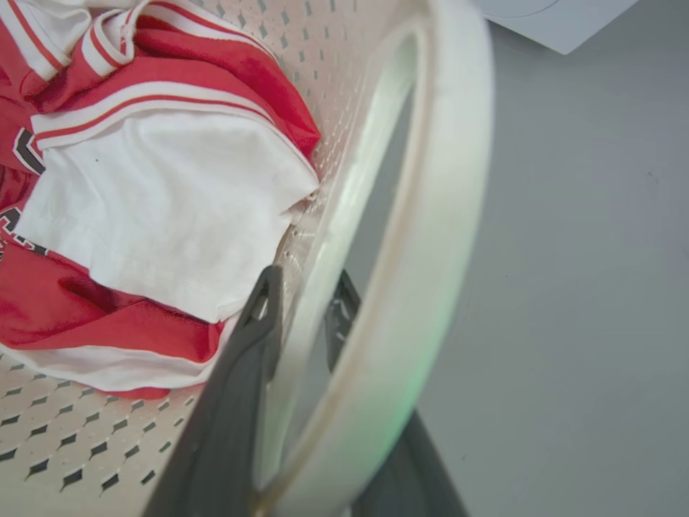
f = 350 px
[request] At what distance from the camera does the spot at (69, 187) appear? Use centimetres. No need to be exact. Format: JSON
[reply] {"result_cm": 17}
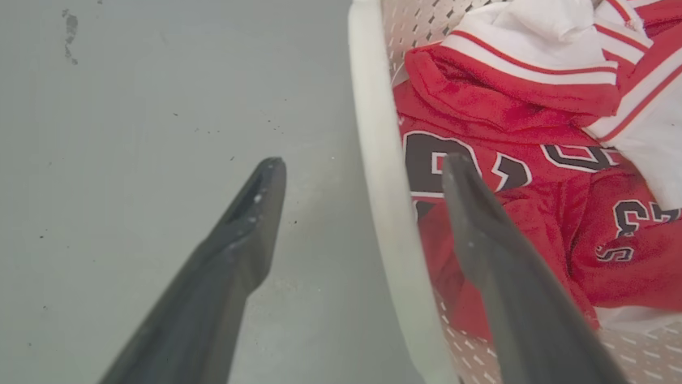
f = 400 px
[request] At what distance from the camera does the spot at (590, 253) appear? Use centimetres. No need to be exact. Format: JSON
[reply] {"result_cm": 23}
